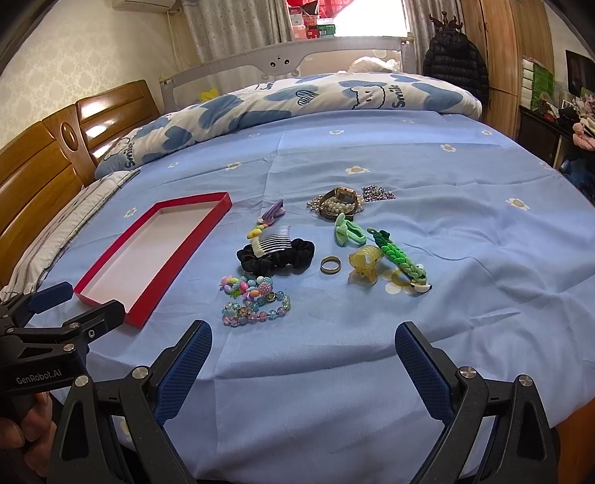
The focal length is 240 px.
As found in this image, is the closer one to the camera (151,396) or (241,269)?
(151,396)

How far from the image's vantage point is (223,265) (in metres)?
0.299

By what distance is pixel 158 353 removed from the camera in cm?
19.6

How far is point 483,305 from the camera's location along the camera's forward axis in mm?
176

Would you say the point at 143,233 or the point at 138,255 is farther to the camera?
the point at 143,233

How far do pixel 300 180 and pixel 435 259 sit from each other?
300 millimetres

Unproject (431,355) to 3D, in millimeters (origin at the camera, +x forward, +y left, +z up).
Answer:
(73, -52, -43)

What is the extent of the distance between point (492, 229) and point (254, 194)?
416 millimetres

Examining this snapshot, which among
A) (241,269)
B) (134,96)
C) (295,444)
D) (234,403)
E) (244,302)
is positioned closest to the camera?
(295,444)

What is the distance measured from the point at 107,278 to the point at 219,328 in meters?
0.284

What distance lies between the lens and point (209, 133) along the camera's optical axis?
36.56 inches

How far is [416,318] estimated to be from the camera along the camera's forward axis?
183 mm

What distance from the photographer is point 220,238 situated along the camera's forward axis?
0.353m

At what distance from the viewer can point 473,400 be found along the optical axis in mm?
45

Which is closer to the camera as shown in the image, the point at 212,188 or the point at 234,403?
the point at 234,403

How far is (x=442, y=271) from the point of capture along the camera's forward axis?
0.710 ft

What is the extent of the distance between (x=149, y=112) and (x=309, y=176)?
1726mm

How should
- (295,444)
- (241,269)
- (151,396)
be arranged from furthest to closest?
(241,269), (295,444), (151,396)

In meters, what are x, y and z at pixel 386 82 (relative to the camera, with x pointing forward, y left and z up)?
(0.849, -0.394, 0.727)

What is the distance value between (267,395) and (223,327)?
0.285ft

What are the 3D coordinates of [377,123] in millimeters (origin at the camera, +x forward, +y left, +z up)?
(739, -282, 423)

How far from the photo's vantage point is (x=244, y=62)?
1.316 metres

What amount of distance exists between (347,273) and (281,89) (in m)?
0.982
